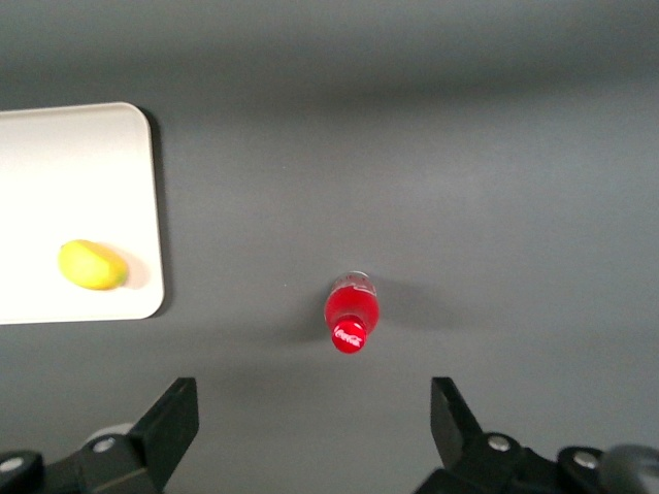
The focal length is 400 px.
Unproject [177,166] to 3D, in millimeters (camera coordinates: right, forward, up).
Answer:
(-183, 482, 97)

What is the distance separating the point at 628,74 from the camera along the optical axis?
442 mm

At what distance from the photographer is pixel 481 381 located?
1.559 ft

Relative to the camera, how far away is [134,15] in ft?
1.554

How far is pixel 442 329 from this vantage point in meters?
0.474

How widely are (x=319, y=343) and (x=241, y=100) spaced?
30.7 centimetres

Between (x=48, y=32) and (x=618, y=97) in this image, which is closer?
(x=618, y=97)

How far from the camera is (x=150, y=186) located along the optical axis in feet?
1.589

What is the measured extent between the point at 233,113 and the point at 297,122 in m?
0.077

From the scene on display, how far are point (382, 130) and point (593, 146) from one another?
0.244m

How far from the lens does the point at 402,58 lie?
458mm

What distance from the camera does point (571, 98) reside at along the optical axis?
0.448 metres

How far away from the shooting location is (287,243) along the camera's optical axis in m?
0.480

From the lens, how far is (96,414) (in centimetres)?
50.9

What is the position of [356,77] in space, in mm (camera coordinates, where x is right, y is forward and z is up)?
(31, 462, 197)

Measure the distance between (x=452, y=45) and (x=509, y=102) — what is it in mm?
93

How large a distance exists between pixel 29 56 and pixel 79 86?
7.1 cm

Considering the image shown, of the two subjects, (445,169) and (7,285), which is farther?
(7,285)

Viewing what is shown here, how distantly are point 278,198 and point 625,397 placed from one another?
0.478 m

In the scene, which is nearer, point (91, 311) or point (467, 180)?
point (467, 180)

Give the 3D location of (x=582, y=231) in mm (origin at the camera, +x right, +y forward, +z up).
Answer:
(295, 457, 18)
